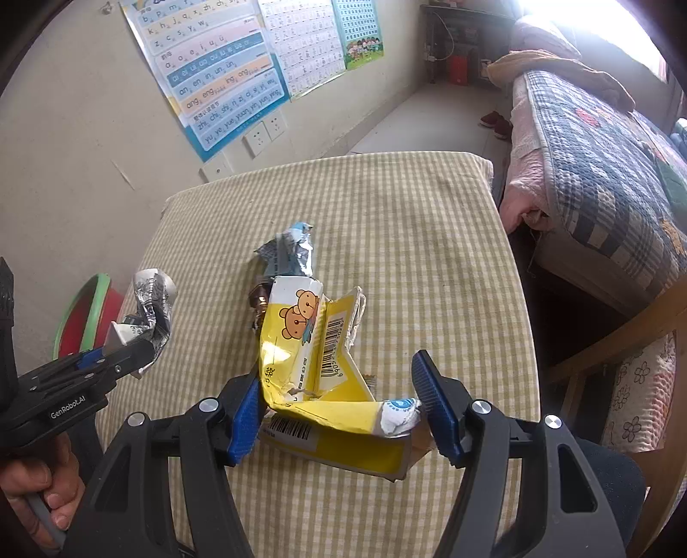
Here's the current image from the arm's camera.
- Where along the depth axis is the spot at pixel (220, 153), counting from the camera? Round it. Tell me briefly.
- Seen from the camera, the spot at pixel (220, 153) lies at a depth of 63cm.
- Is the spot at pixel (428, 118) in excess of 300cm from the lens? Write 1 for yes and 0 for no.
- 0
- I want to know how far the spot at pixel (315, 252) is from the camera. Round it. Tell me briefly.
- Looking through the camera, the spot at pixel (315, 252) is about 28cm away.
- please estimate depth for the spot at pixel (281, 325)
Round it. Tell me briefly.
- The z-distance from the camera to the spot at pixel (281, 325) is 12cm.
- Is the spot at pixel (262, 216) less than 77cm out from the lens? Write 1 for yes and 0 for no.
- 1
